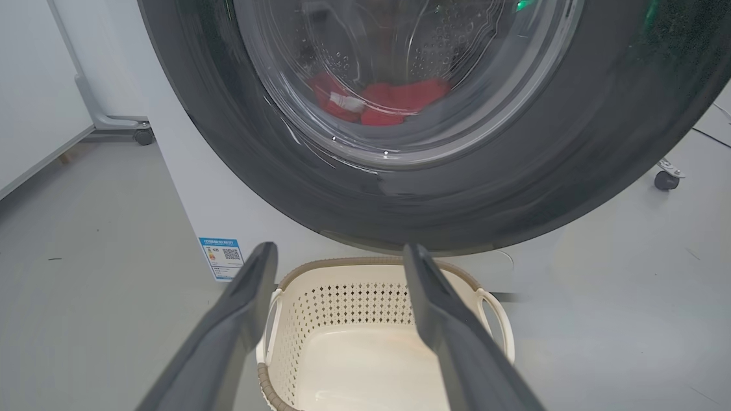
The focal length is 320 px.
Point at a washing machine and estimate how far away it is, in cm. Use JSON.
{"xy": [390, 109], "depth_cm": 40.4}
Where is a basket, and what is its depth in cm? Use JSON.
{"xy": [347, 363], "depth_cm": 47.2}
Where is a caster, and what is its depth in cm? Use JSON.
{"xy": [142, 136], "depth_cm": 97.1}
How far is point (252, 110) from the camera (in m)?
0.364
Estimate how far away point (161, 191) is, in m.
0.792
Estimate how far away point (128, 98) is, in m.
0.962
